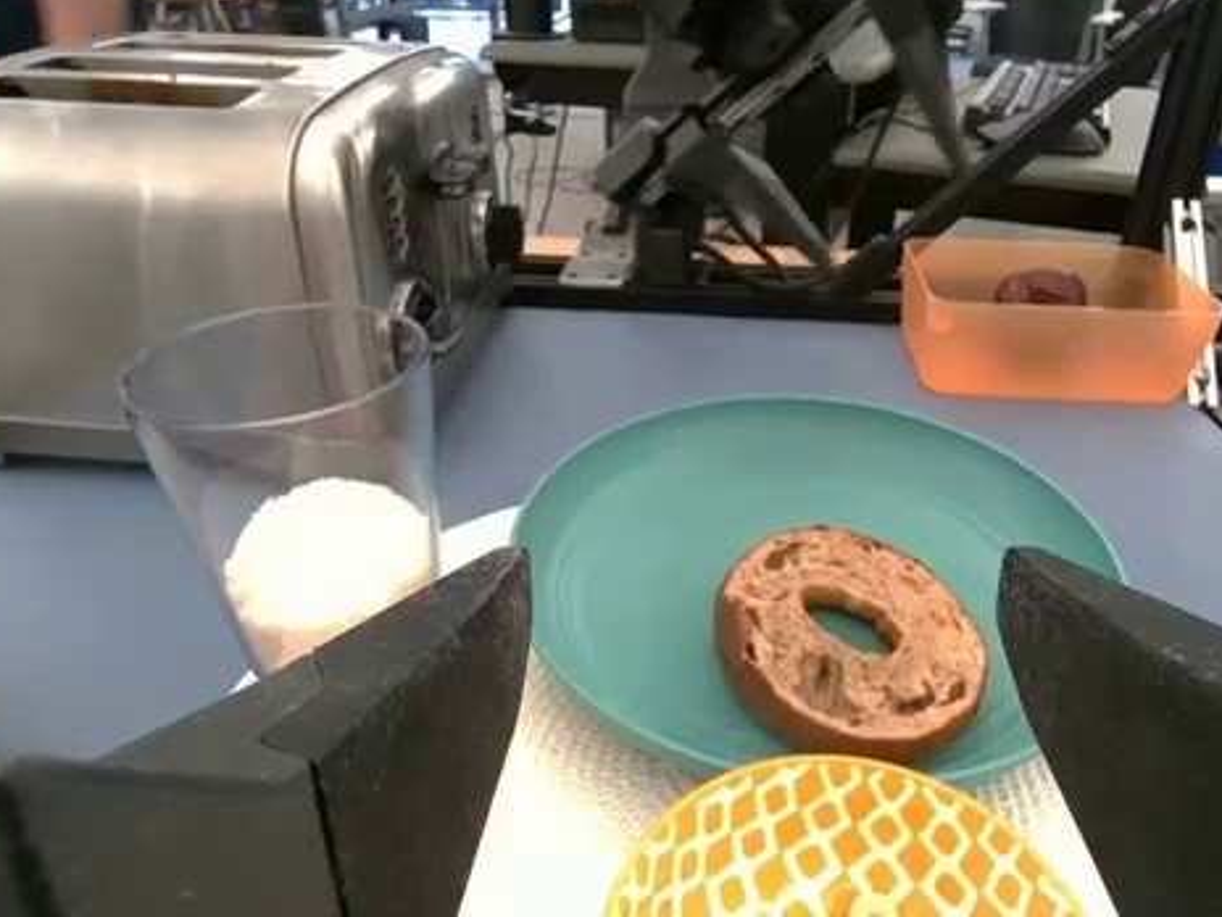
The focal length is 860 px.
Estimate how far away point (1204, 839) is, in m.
0.071
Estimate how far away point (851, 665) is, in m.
0.321
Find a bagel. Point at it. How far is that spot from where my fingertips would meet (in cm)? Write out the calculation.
Where the fingertips would meet: pixel (767, 600), depth: about 11.0 cm
Bagel: pixel (849, 702), depth: about 30.6 cm
Forward = object depth - fingertip depth = 30.6 - 11.0 = 19.6 cm
Right of the fingertips: about 4.7 cm
Down from the fingertips: about 7.1 cm
Total distance = sqrt(forward^2 + right^2 + down^2) = sqrt(19.6^2 + 4.7^2 + 7.1^2) = 21.4 cm
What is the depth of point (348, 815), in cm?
6.2
